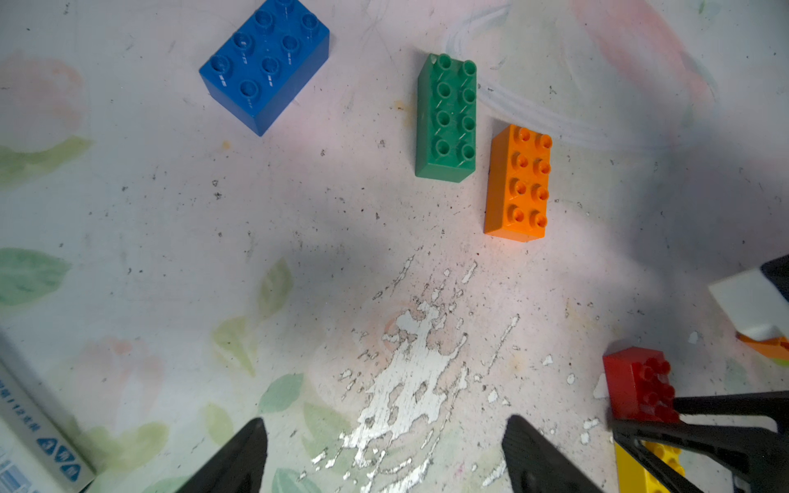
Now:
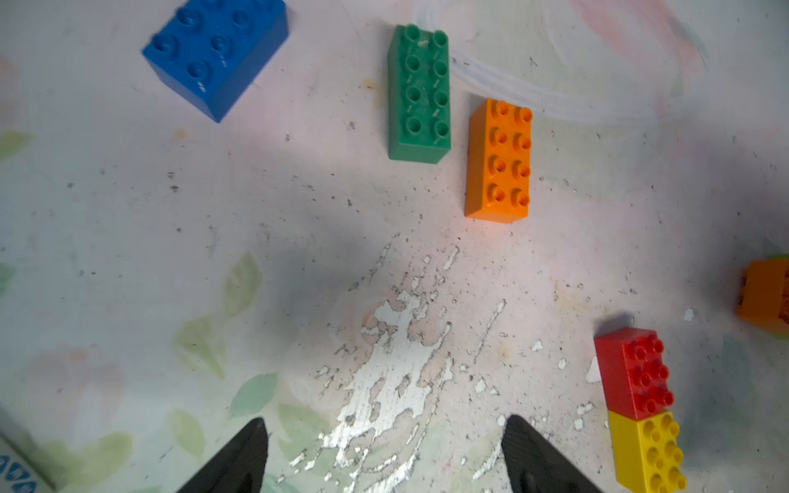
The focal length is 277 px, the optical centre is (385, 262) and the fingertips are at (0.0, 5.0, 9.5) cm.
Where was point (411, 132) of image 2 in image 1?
[439, 154]
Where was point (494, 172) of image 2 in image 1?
[514, 193]
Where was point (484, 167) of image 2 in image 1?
[505, 189]
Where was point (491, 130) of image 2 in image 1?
[513, 155]
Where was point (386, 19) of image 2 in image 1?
[418, 46]
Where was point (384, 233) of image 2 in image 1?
[408, 245]
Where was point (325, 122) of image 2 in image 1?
[358, 139]
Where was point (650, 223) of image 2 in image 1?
[658, 248]
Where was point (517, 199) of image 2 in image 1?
[535, 220]
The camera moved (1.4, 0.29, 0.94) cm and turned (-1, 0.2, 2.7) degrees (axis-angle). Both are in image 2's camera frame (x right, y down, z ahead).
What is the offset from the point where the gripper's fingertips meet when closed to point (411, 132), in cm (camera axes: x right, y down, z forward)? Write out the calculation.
Match in image 1: (439, 154)
Lens distortion: small
Corrected for the turn = (439, 154) rotated by (1, -0.2, -2.7) degrees = (433, 146)
Parallax in x = 433 - 411 = 22 px
Pixels from centre = 433 - 385 = 48 px
Depth = (focal length * move right - pixels from centre * move ahead) / parallax = (277 * 1.4 - 48 * 0.94) / 22 = (387.8 - 45.12) / 22 = 342.68 / 22 = 15.6 cm
Right of the camera ≈ 1.4 cm
Down from the camera ≈ -6.9 cm
Offset = (right, down, depth) - fingertips = (1.4, -6.9, 15.6) - (0.0, 5.0, 9.5) = (1.4, -11.9, 6.1) cm
Between the fingers? no
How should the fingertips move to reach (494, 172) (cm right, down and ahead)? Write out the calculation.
Match in image 1: (514, 193)
Lens distortion: small
Corrected for the turn = (514, 193) rotated by (1, -0.2, -2.7) degrees = (510, 182)
Parallax in x = 510 - 494 = 16 px
Pixels from centre = 510 - 385 = 125 px
Depth = (focal length * move right - pixels from centre * move ahead) / parallax = (277 * 1.4 - 125 * 0.94) / 16 = (387.8 - 117.5) / 16 = 270.3 / 16 = 16.9 cm
Right of the camera ≈ 6.6 cm
Down from the camera ≈ -5.2 cm
Offset = (right, down, depth) - fingertips = (6.6, -5.2, 16.9) - (0.0, 5.0, 9.5) = (6.6, -10.2, 7.4) cm
Between the fingers? no
